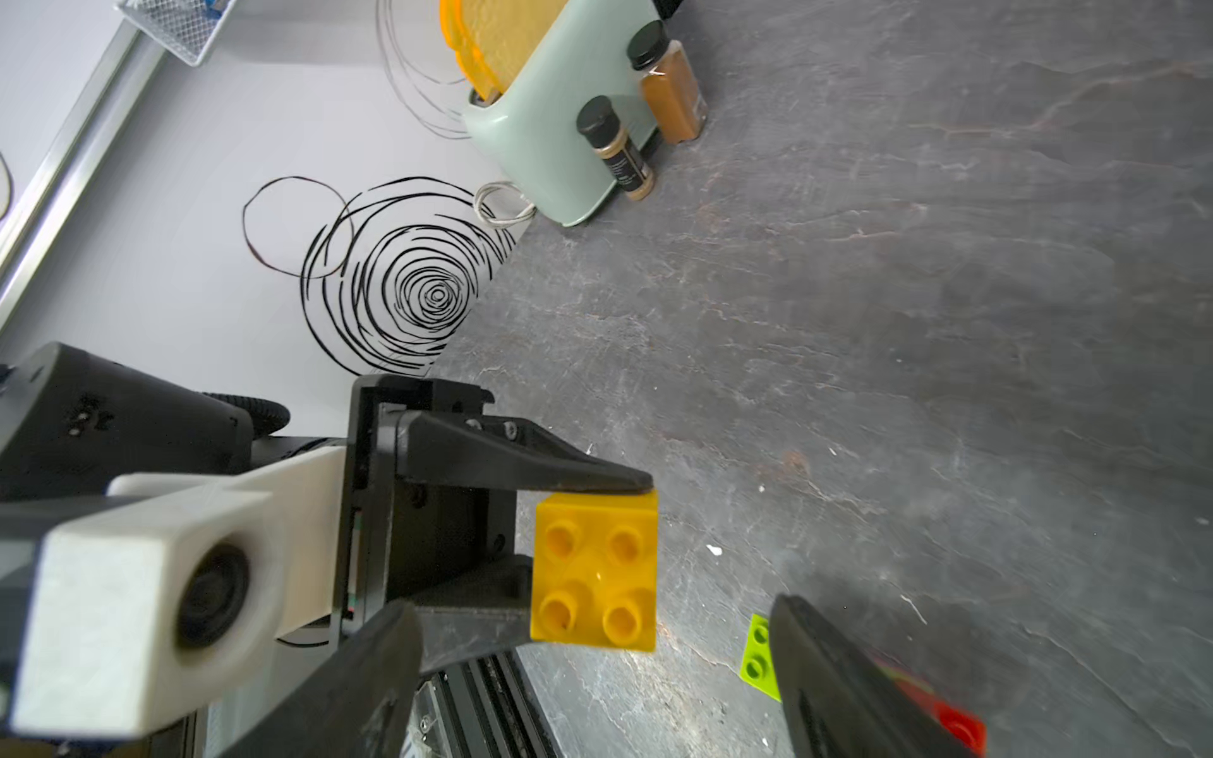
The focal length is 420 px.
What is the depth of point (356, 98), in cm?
50.7
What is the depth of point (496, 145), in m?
0.445
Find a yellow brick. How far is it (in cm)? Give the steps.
Location: (596, 532)
Edge pixels: (534, 568), (656, 571)
Size in the image = sqrt((656 - 534)^2 + (571 - 568)^2) = 122 px
Real size ≈ 3.2 cm
Distance from the camera = focal length * real size / size in the image = 420 * 3.2 / 122 = 11.0 cm
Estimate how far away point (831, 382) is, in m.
0.305
